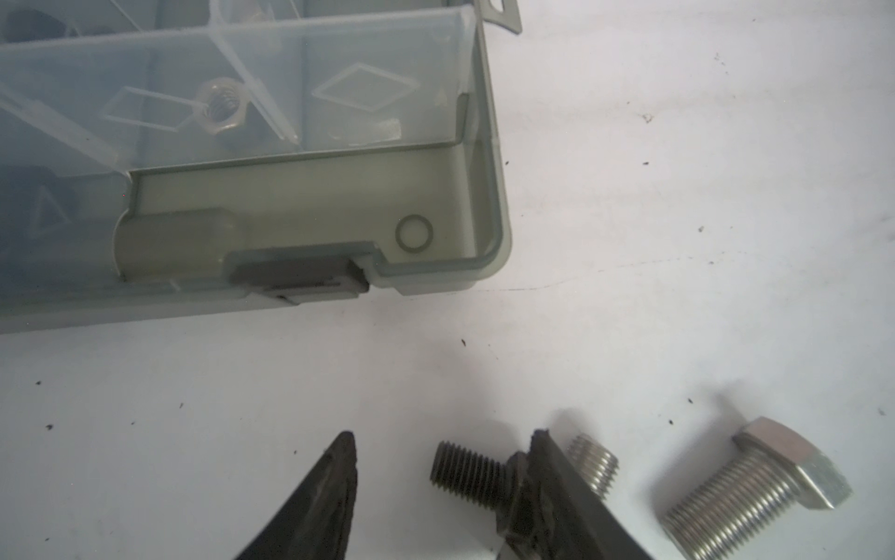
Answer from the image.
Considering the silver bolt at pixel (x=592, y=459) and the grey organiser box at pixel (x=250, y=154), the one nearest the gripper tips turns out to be the silver bolt.
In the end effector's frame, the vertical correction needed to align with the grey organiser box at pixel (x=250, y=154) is 6.9 cm up.
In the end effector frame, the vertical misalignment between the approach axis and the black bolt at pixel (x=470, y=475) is 1.7 cm down.
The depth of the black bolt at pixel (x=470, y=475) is 10.6 cm.
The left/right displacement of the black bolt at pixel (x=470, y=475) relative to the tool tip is 1.0 cm right.
